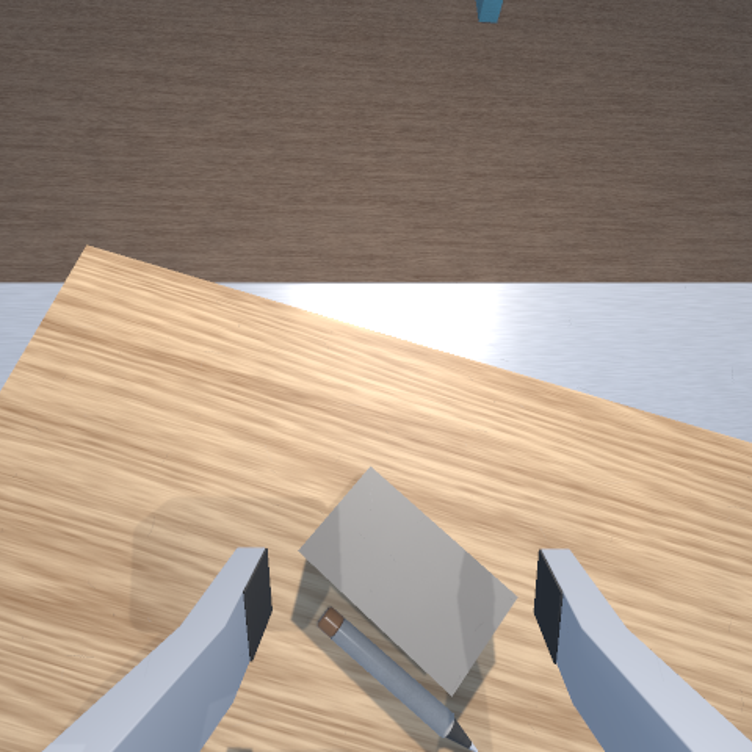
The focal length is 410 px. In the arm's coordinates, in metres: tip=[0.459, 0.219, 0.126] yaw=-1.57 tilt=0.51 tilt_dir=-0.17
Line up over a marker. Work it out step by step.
Marker: pixel (394, 677)
Spot straight below the gripper: (390, 554)
Offset right in the image ≈ 0.005 m
Offset up in the image ≈ -0.059 m
Image right, in the arm's axes = (cos(yaw), sin(yaw)) = (cos(-1.57), sin(-1.57)) = (0.001, -1.000)
Image up, in the arm's axes = (-sin(yaw), cos(yaw)) = (1.000, 0.001)
Move = offset right * image right + offset up * image up = 0.005 * (0.001, -1.000) + (-0.059) * (1.000, 0.001) = (-0.059, -0.005) m
Goal = tip + move = (0.459, 0.219) + (-0.059, -0.005) = (0.400, 0.214) m
Length of the move = sqrt((-0.059)^2 + (-0.005)^2) = 0.059 m
Lined up already (within 0.02 m)? 0.059 >= 0.02, so no
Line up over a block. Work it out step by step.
Block: pixel (409, 578)
Spot straight below the gripper: (390, 554)
Offset right in the image ≈ 0.009 m
Offset up in the image ≈ -0.010 m
Image right, in the arm's axes = (cos(yaw), sin(yaw)) = (cos(-1.57), sin(-1.57)) = (0.001, -1.000)
Image up, in the arm's axes = (-sin(yaw), cos(yaw)) = (1.000, 0.001)
Move = offset right * image right + offset up * image up = 0.009 * (0.001, -1.000) + (-0.010) * (1.000, 0.001) = (-0.010, -0.009) m
Goal = tip + move = (0.459, 0.219) + (-0.010, -0.009) = (0.449, 0.210) m
Length of the move = sqrt((-0.010)^2 + (-0.009)^2) = 0.013 m
Lined up already (within 0.02 m)? 0.013 < 0.02, so yes
